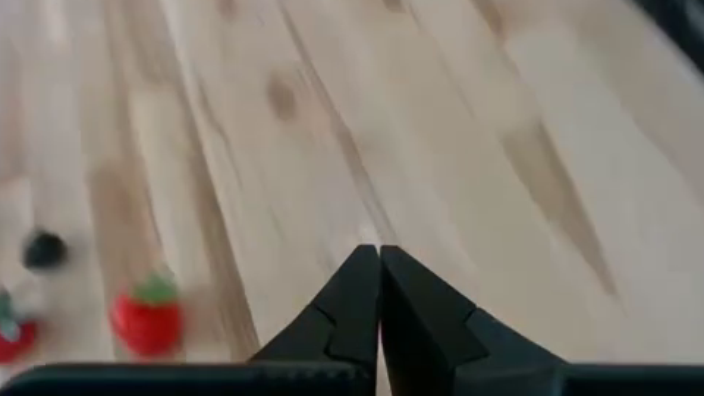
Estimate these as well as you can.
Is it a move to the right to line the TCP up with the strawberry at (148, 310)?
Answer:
nope
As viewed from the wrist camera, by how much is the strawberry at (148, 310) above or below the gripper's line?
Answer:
down by 9.6 cm
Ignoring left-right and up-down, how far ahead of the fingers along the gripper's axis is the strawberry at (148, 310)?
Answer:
12.4 cm
